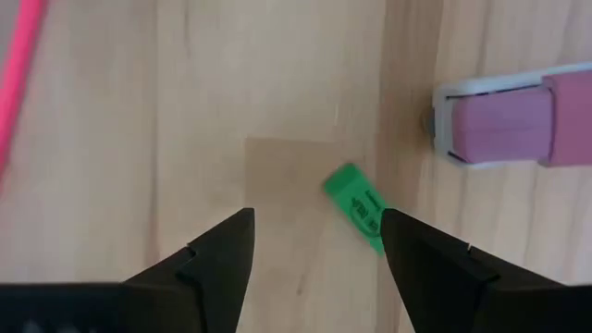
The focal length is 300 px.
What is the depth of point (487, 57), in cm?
14.9
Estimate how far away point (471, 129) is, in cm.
11.6
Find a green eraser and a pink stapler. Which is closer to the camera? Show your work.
Green eraser: at (356, 205), depth ≈ 15.6 cm
Pink stapler: at (518, 117), depth ≈ 10.8 cm
Depths: 10.8 < 15.6
Closer: pink stapler
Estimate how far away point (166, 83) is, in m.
0.15
